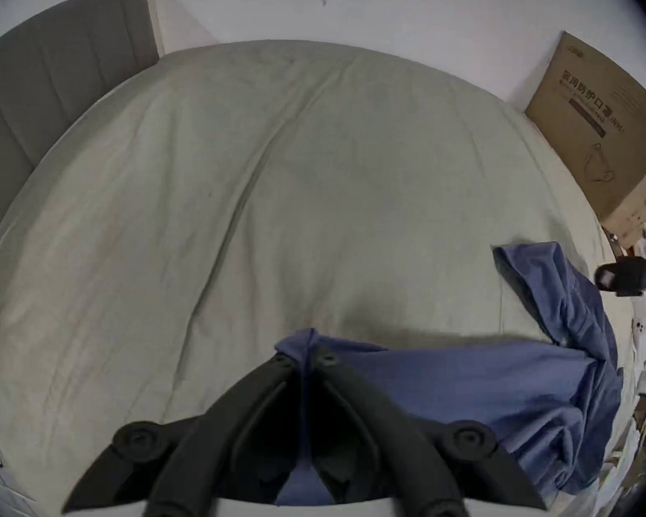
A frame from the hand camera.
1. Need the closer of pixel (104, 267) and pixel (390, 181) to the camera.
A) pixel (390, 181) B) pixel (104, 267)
B) pixel (104, 267)
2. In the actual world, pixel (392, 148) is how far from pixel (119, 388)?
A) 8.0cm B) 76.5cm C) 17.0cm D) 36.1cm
D) 36.1cm
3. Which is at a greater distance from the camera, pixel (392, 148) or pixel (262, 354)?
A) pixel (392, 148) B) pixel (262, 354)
A) pixel (392, 148)
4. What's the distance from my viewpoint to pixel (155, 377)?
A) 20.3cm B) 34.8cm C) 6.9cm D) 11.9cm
D) 11.9cm
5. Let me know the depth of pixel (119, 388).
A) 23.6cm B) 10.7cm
B) 10.7cm
